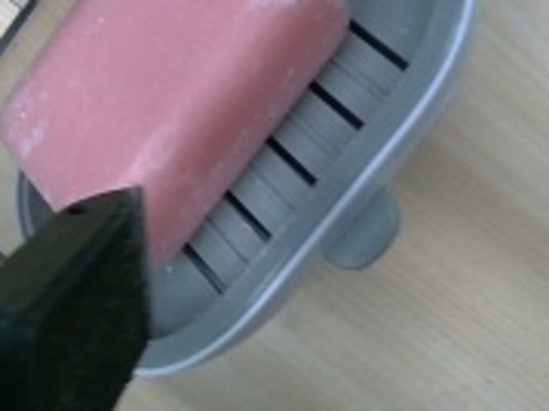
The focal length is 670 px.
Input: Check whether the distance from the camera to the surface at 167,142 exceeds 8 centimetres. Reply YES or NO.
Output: YES
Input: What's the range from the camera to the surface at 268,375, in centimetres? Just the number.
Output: 20.9
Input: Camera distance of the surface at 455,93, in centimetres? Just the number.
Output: 18.8
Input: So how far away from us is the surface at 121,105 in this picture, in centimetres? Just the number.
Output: 16.3
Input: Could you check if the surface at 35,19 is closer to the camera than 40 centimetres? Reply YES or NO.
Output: YES
